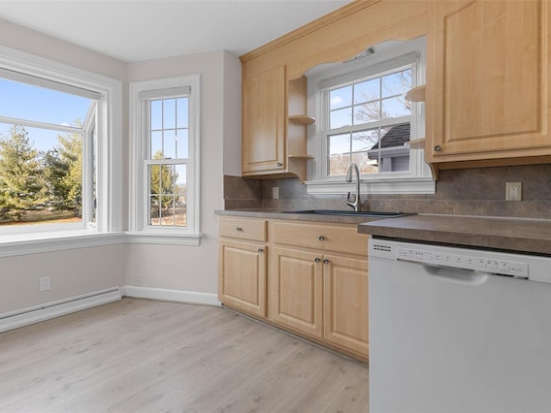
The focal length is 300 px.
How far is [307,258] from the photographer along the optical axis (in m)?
2.14

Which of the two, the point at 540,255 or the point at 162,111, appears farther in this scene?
the point at 162,111

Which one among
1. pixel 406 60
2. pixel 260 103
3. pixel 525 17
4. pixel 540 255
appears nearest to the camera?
pixel 540 255

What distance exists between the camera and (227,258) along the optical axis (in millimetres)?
2762

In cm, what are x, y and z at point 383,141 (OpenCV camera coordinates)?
(88, -54, 251)

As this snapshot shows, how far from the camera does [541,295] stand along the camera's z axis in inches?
36.2

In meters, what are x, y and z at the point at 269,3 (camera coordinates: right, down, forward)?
(-0.05, -1.51, 2.26)

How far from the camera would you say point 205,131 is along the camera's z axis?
3016mm

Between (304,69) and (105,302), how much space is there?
115 inches

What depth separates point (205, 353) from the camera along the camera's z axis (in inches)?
80.8

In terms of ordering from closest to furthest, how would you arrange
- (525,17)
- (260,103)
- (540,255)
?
(540,255)
(525,17)
(260,103)

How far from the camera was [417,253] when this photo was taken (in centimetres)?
115

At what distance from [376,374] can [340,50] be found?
220 cm

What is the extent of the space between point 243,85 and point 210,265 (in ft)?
6.06

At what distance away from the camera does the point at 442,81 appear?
1.79m

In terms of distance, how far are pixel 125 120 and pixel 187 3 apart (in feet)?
4.81

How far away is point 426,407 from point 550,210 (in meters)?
1.38

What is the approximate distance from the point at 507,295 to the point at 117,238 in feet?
10.6

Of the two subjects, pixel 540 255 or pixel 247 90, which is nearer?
pixel 540 255

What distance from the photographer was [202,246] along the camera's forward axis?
3.04 m

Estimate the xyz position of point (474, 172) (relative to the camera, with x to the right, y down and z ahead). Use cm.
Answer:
(129, -22, 200)

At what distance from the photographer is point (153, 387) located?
168 cm

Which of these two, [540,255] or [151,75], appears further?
[151,75]
